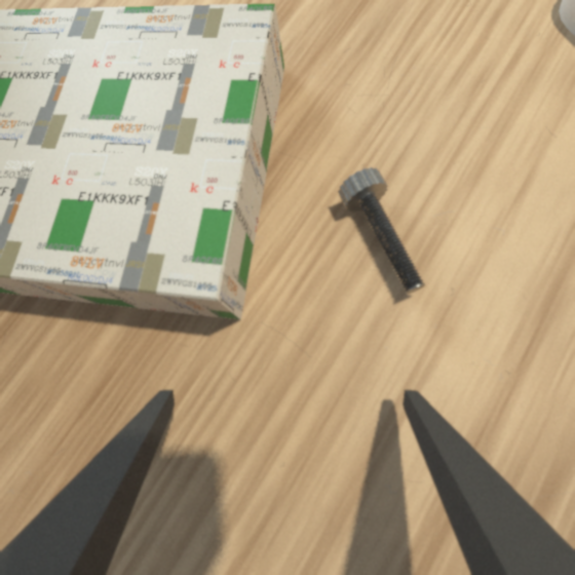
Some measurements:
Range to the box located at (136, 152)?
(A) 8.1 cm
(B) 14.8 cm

B

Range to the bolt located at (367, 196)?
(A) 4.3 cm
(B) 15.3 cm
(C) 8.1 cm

B

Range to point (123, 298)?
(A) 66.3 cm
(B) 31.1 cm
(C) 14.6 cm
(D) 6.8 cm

C

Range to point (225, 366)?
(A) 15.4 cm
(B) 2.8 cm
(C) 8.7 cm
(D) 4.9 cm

A

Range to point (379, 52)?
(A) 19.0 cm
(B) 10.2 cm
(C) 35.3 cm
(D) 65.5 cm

A

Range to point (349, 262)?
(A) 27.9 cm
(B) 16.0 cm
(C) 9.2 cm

B

